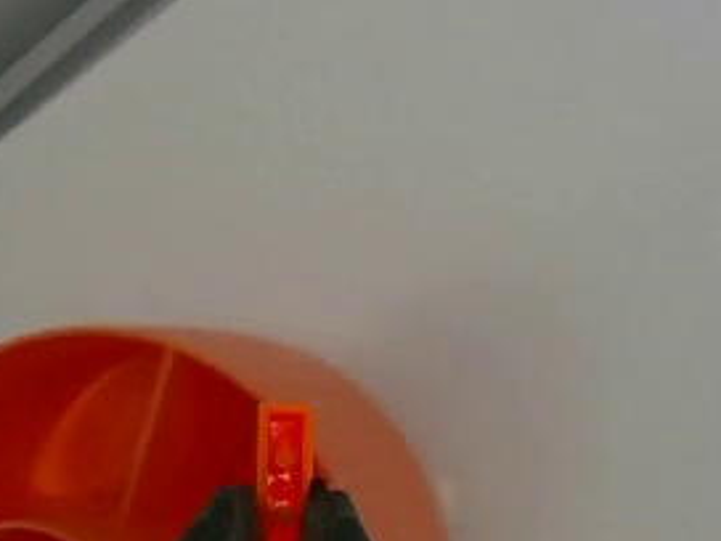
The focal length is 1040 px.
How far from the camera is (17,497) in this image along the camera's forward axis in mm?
311

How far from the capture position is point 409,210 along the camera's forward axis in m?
0.316

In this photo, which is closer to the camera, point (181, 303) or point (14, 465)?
point (14, 465)

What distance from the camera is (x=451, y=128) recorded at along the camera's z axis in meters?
0.313

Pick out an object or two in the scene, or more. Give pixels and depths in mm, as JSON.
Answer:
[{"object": "raised rail", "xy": [83, 35], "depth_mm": 369}, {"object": "thin orange lego", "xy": [279, 513], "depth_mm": 137}]

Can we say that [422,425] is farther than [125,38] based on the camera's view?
No

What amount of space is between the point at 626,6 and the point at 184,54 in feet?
0.454

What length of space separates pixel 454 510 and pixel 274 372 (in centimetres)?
8.5

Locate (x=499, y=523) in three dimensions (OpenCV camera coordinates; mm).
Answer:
(41, 75, 302)

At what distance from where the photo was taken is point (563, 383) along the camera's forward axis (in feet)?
0.979

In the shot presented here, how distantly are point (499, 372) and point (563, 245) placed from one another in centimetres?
4.1

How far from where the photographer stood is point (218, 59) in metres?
0.340

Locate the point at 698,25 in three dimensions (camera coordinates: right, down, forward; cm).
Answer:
(9.2, -6.6, 29.3)

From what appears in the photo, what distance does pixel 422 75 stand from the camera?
1.041ft

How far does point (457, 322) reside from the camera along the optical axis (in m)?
0.310

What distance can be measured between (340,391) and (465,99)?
9.4 cm

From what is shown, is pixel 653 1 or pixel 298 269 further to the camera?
pixel 298 269

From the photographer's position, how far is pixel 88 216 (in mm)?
353
